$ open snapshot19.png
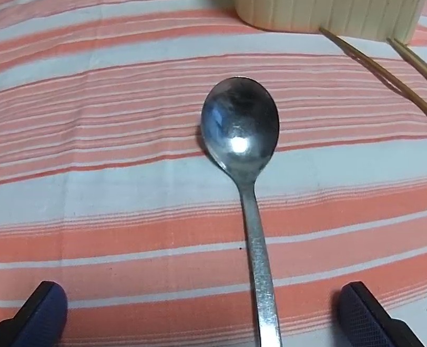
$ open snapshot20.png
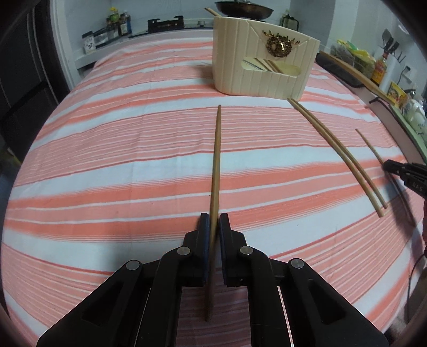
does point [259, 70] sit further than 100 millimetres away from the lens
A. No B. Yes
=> B
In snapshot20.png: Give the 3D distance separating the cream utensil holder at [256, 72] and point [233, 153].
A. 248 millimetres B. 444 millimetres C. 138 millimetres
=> C
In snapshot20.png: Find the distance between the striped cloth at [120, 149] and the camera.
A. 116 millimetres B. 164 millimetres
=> B
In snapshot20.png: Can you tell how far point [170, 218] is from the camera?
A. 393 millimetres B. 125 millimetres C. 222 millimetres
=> B
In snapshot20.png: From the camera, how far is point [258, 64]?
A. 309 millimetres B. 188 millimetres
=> B
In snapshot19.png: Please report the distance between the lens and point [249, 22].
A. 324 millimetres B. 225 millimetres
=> B
